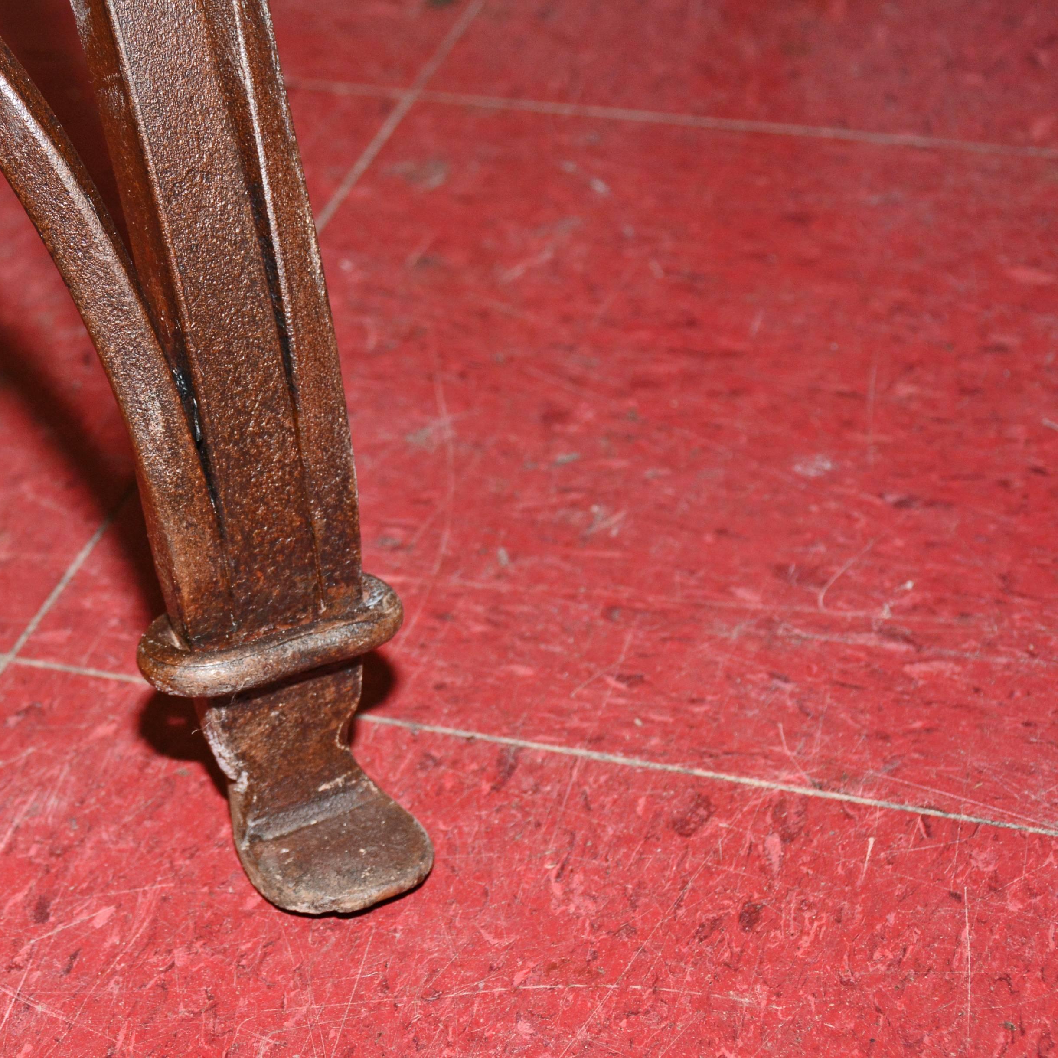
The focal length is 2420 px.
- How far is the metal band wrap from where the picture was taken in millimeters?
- 564 mm.
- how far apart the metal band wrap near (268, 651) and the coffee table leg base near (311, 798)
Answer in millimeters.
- The distance is about 64 mm.
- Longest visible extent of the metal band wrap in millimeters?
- Roughly 61 mm at its longest.
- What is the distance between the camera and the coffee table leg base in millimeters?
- Depth: 612 mm.
